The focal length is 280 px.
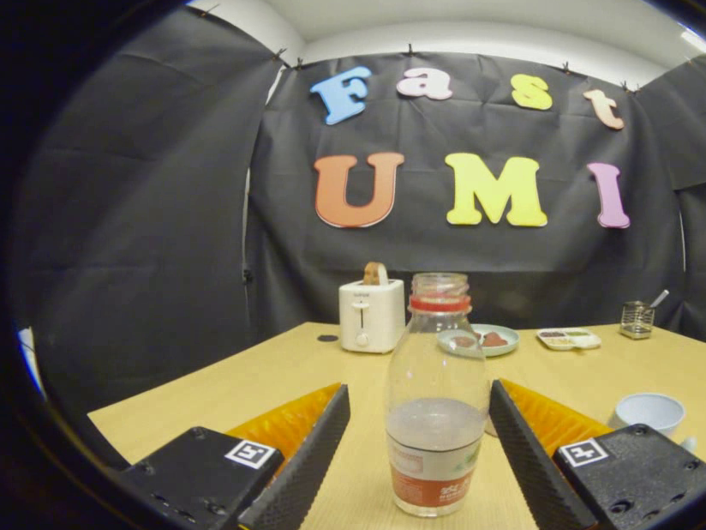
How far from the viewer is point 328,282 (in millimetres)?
937

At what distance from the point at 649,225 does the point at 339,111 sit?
53.86 inches

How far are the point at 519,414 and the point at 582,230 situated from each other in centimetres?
96.4

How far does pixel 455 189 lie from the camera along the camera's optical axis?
2.819ft

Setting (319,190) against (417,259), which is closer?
(417,259)

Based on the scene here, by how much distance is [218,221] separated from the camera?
3.022 feet

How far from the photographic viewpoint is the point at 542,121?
78.4 centimetres

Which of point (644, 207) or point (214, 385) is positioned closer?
point (214, 385)

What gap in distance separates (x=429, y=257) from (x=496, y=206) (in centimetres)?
30.2

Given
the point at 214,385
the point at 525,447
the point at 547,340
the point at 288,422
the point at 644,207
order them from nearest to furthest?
1. the point at 525,447
2. the point at 288,422
3. the point at 214,385
4. the point at 547,340
5. the point at 644,207

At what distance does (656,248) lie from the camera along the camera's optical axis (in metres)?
0.602

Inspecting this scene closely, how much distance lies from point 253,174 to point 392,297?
2.669ft

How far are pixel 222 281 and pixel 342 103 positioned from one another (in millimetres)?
921

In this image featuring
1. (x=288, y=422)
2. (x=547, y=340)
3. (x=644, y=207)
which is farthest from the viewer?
(x=644, y=207)

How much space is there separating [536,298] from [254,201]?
3.564ft

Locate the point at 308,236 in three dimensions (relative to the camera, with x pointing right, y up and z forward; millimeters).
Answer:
(-157, 114, 970)

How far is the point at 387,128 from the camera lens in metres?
0.940

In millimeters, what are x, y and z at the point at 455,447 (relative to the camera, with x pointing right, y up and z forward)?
(46, -107, 108)

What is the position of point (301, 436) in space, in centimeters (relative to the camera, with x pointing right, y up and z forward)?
(-2.6, -7.7, 9.3)

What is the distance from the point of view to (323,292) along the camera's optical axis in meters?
0.942

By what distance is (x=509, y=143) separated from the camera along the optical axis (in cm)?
82.1

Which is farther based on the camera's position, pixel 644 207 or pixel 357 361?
pixel 644 207

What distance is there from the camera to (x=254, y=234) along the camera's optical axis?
1.037m
